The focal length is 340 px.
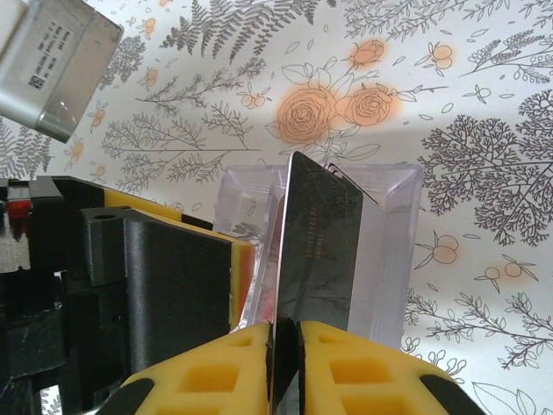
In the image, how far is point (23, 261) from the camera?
93mm

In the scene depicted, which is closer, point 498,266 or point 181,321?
point 181,321

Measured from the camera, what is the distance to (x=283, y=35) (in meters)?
0.253

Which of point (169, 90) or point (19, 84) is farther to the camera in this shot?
point (169, 90)

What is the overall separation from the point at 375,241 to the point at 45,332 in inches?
5.89

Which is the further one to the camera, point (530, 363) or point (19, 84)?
point (530, 363)

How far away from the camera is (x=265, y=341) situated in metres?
0.077

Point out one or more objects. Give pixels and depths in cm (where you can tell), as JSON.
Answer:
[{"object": "grey card", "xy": [318, 252], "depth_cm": 10.2}, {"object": "clear tray", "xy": [392, 244]}]

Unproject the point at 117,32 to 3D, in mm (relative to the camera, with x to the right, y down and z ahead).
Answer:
(-52, -57, 111)

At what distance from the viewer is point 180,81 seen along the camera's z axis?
281 millimetres

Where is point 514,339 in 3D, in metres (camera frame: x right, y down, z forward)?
(0.110, 0.060, 0.154)

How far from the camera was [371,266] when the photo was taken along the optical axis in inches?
7.15

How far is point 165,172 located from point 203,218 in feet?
0.178

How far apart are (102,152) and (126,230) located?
22.3cm

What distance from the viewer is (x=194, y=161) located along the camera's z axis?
0.253 metres

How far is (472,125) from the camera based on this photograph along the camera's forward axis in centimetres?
18.6

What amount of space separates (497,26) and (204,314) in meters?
0.222

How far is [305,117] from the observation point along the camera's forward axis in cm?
22.8
